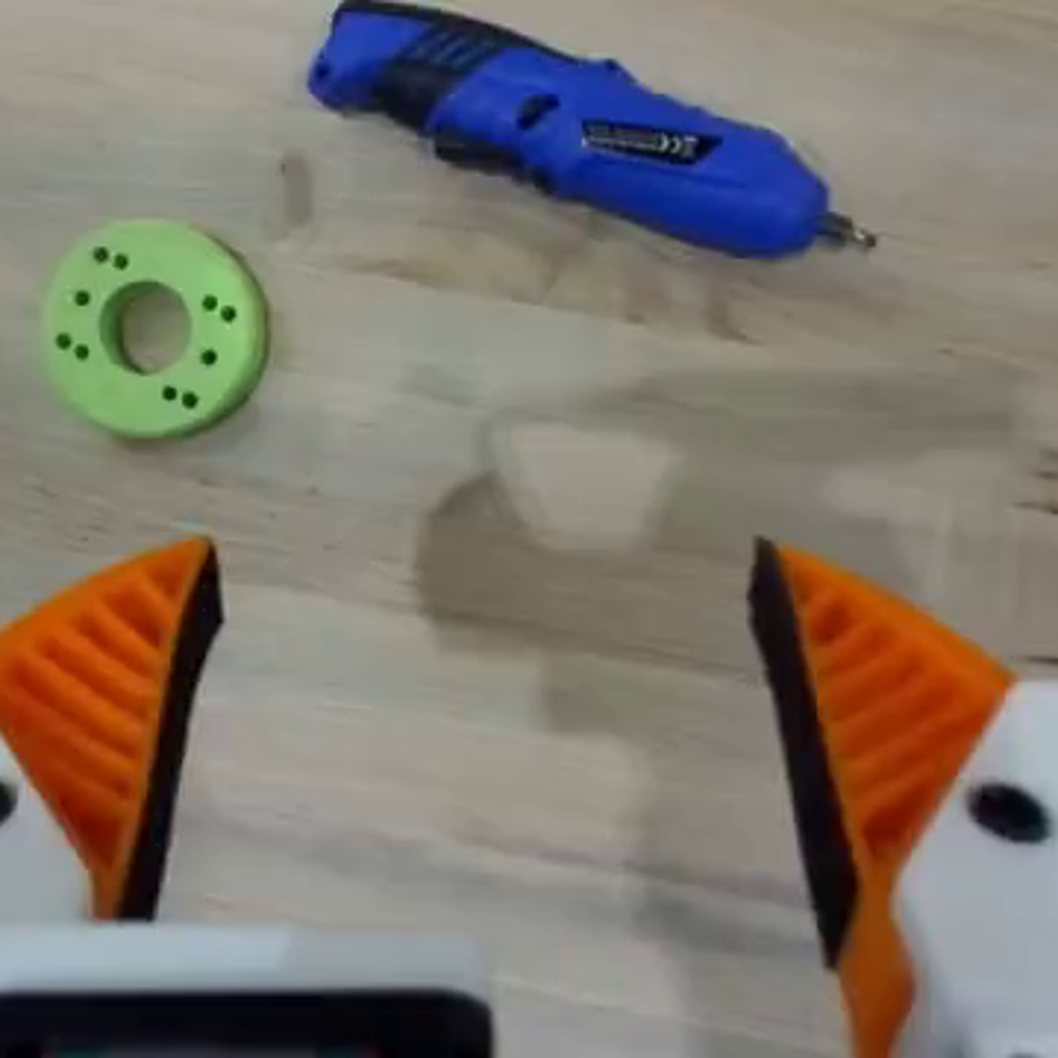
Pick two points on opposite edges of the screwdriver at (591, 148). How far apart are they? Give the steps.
True size: about 5.2 cm
Edge pixels: (574, 201), (619, 68)
Size in the image = sqrt((619 - 574)^2 + (201 - 68)^2) = 140 px
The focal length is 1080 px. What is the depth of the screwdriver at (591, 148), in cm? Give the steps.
Distance = focal length * true size / size in the image = 1080 * 5.2 / 140 = 40.1 cm
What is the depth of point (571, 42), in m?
0.44
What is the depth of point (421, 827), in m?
0.46
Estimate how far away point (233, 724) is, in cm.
46.0
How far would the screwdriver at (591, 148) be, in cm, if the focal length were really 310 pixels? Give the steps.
Distance = focal length * true size / size in the image = 310 * 5.2 / 140 = 11.5 cm
